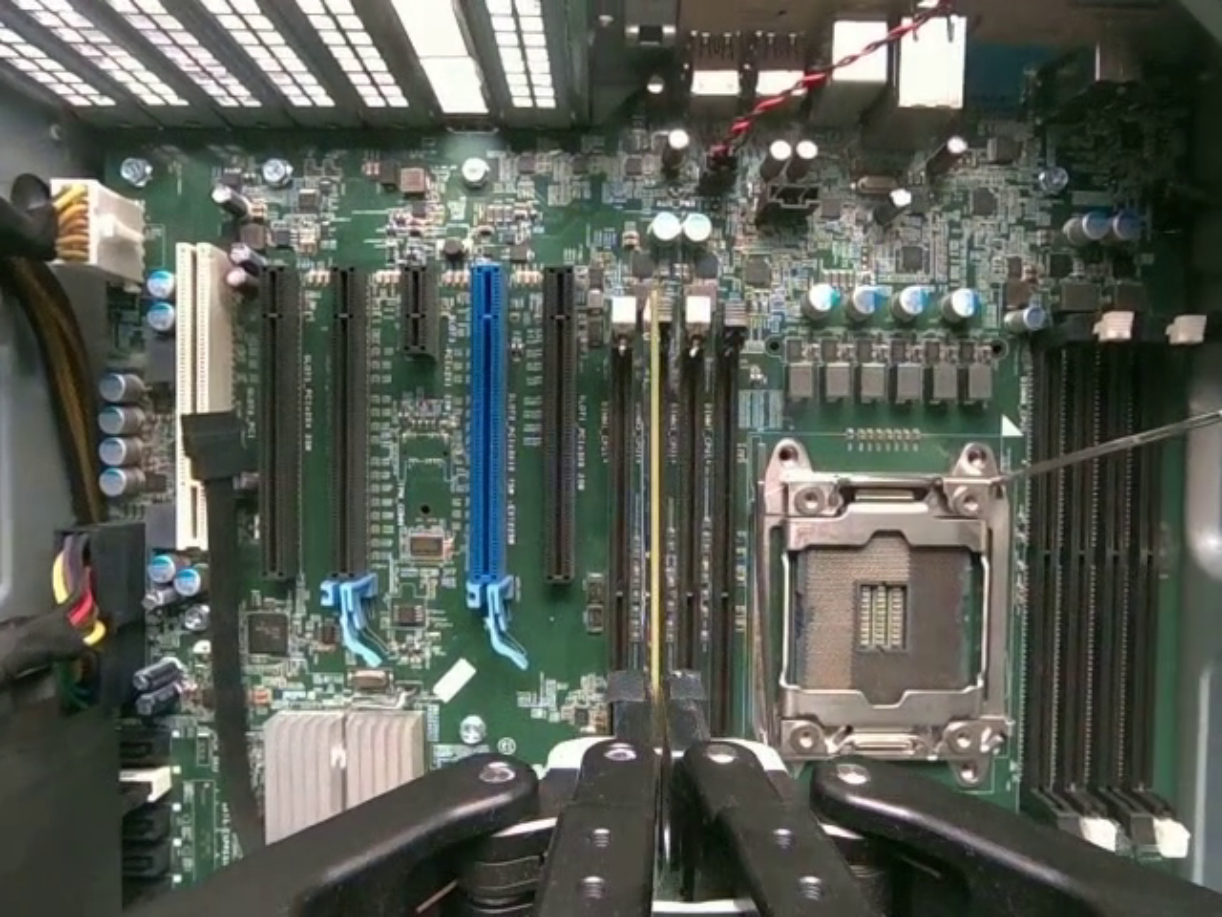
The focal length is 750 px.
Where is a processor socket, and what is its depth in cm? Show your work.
Pixel: (884, 568)
Endpoints: (753, 609), (1009, 614)
Apparent size = √((1009 − 753)² + (614 − 609)²) = 256 px
Physical size ≈ 7.7 cm
Distance from the camera = focal length × physical size ÷ apparent size = 750 × 7.7 ÷ 256 = 22.6 cm
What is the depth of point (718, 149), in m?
0.201
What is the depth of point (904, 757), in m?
0.219
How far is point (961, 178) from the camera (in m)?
0.221
